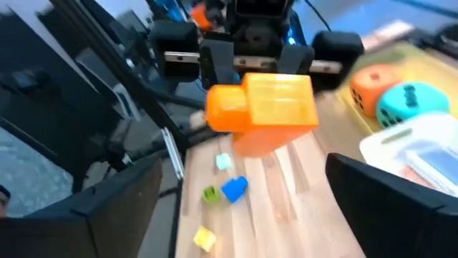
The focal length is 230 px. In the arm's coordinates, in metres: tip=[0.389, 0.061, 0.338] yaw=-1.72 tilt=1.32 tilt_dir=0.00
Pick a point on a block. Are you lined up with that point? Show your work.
Block: pixel (265, 107)
Going straight down, the gripper lands: below the image
Gap right in the image ≈ 0.016 m
Gap up in the image ≈ 0.024 m
Image right, in the arm's axes = (cos(yaw), sin(yaw)) = (cos(-1.72), sin(-1.72)) = (-0.149, -0.989)
Image up, in the arm's axes = (-sin(yaw), cos(yaw)) = (0.989, -0.149)
Move = gap right × image right + gap up × image up = 0.016 × (-0.149, -0.989) + 0.024 × (0.989, -0.149) = (0.021, -0.019) m
Goal = tip + move = (0.389, 0.061) + (0.021, -0.019) = (0.410, 0.042) m
Distance to move = √(0.021² + (-0.019)²) = 0.028 m
Lined up (within 0.02 m)? 0.028 ≥ 0.02, so no
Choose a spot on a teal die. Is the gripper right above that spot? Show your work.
Teal die: pixel (411, 101)
Going straight down, the gripper lands: below the image
Gap right in the image ≈ 0.208 m
Gap up in the image ≈ 0.272 m
Image right, in the arm's axes = (cos(yaw), sin(yaw)) = (cos(-1.72), sin(-1.72)) = (-0.149, -0.989)
Image up, in the arm's axes = (-sin(yaw), cos(yaw)) = (0.989, -0.149)
Move = gap right × image right + gap up × image up = 0.208 × (-0.149, -0.989) + 0.272 × (0.989, -0.149) = (0.238, -0.246) m
Goal = tip + move = (0.389, 0.061) + (0.238, -0.246) = (0.627, -0.185) m
Distance to move = √(0.238² + (-0.246)²) = 0.342 m
Lined up (within 0.02 m)? 0.342 ≥ 0.02, so no
